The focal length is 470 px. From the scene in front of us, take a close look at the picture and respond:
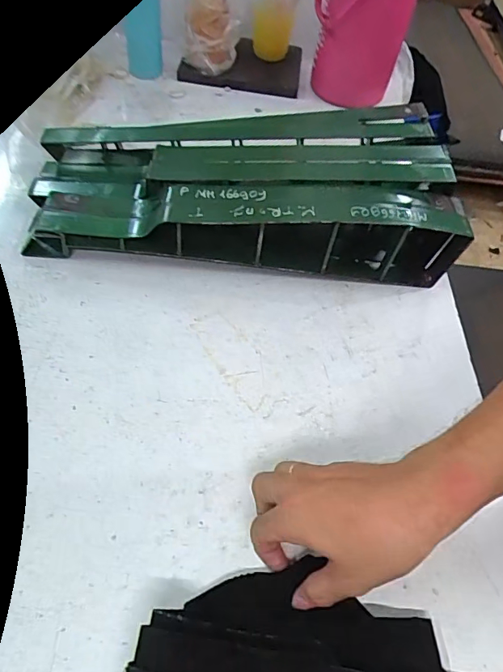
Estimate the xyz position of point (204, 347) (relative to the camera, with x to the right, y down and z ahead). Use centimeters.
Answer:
(-4.9, 1.2, 48.8)

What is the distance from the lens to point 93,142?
57.3 centimetres

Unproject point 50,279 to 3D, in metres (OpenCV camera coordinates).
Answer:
(-0.221, -0.062, 0.519)

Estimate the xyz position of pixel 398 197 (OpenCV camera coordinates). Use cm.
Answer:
(15.7, -14.8, 50.5)

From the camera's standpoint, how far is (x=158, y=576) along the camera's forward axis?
1.183ft

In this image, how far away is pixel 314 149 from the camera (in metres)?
0.550

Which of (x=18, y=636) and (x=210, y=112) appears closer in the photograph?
(x=18, y=636)

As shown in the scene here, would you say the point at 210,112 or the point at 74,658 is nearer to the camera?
the point at 74,658

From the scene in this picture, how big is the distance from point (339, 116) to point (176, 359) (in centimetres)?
36.0

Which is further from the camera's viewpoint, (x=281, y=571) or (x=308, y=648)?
(x=281, y=571)

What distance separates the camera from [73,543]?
1.208ft

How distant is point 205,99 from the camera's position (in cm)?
77.3

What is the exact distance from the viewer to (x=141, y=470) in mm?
406

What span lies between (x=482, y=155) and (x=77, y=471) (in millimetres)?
1806

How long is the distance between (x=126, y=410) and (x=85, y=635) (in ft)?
0.580

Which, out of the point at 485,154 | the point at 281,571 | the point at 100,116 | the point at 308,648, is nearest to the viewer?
the point at 308,648

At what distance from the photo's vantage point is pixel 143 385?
1.498 feet

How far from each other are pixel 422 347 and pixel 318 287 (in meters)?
0.134

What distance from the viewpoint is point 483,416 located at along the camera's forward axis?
29.8 cm

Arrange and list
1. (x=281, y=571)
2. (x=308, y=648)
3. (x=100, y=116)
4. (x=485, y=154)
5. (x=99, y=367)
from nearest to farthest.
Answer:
1. (x=308, y=648)
2. (x=281, y=571)
3. (x=99, y=367)
4. (x=100, y=116)
5. (x=485, y=154)

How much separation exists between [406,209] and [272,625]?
1.313 ft

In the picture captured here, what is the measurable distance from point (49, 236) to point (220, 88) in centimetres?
41.6

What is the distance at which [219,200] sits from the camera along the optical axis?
0.509m
